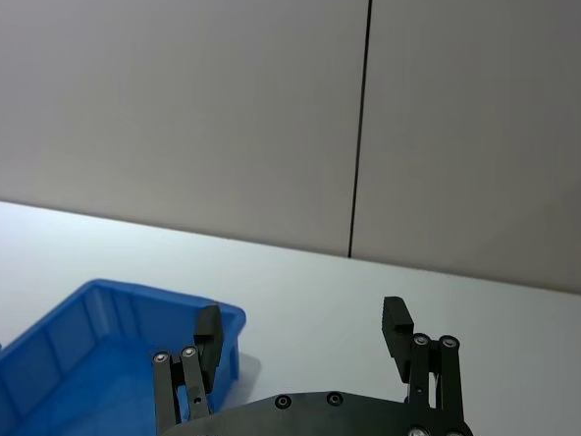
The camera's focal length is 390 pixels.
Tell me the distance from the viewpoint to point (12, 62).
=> Roughly 58.5 centimetres from the viewpoint.
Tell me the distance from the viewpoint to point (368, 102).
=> Roughly 46.7 centimetres from the viewpoint.
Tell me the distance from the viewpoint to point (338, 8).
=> Roughly 43.2 centimetres from the viewpoint.
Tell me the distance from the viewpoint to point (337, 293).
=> Roughly 49.3 centimetres from the viewpoint.
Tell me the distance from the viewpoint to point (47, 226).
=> Roughly 63.7 centimetres from the viewpoint.
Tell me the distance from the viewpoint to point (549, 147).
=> Roughly 42.4 centimetres from the viewpoint.
